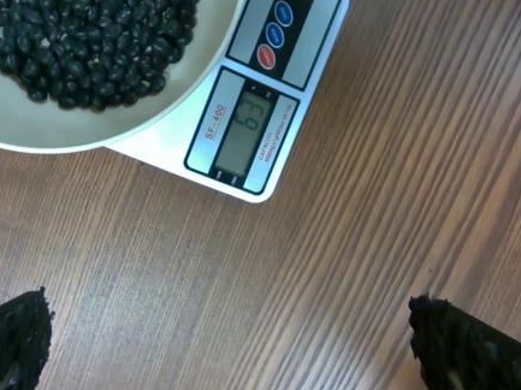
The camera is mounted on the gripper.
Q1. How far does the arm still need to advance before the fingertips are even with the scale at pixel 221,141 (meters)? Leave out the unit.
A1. 0.164

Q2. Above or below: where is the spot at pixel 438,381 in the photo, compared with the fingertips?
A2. below

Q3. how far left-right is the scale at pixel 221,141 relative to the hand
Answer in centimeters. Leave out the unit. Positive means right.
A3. -1.2

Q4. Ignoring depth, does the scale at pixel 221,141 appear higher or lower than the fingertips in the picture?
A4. higher

